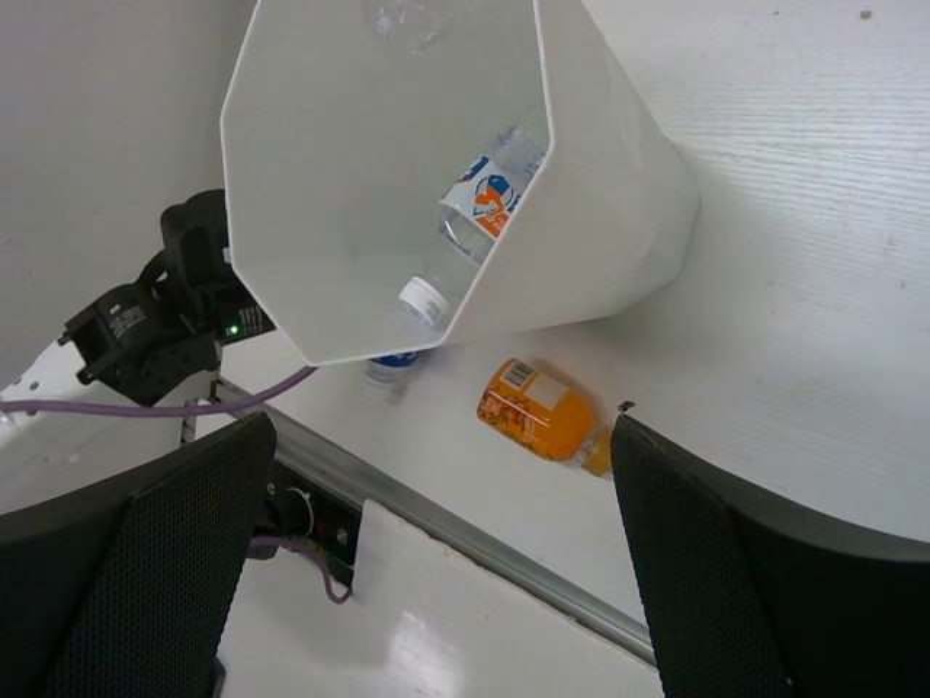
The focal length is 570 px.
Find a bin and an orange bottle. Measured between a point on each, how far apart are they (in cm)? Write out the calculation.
Bin: at (350, 130), depth ≈ 37.5 cm
Orange bottle: at (525, 403), depth ≈ 46.4 cm
Difference across the image ≈ 22.5 cm
Depth difference = 46.4 − 37.5 = 8.9 cm
Total distance = √(difference across the image² + depth difference²) = √(22.5² + 8.9²) = 24.2 cm
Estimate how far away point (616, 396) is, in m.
0.48
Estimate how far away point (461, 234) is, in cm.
34.2
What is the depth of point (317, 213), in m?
0.37
